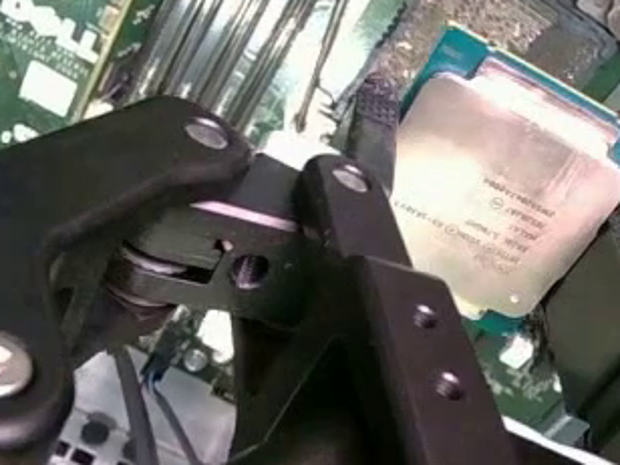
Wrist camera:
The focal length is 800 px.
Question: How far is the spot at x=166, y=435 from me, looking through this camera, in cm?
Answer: approx. 30.7cm

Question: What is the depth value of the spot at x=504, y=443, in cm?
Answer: approx. 7.2cm

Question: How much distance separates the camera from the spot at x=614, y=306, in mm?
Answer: approx. 131mm

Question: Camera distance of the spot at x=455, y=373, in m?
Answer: approx. 0.078m

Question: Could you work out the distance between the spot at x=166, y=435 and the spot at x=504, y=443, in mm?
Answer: approx. 251mm

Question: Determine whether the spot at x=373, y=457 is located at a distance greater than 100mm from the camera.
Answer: no

